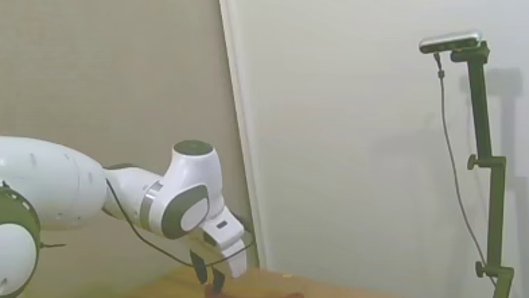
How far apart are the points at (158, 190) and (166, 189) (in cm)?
1.3
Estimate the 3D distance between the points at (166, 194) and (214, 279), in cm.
28.4
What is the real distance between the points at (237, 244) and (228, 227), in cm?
3.8
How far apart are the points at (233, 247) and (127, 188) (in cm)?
21.9
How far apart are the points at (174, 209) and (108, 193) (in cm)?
16.9
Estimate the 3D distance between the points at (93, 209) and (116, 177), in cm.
22.6
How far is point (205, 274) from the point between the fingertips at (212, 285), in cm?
2.7
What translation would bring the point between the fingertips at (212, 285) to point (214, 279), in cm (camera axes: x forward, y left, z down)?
-4.8, -1.2, -1.9
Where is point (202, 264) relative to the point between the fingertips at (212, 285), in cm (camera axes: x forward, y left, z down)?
-2.4, 1.6, -4.6
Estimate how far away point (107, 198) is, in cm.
68.1
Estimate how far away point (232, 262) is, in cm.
96.8
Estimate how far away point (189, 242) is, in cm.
105.7
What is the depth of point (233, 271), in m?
0.980
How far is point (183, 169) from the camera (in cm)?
87.3
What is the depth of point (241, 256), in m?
0.983
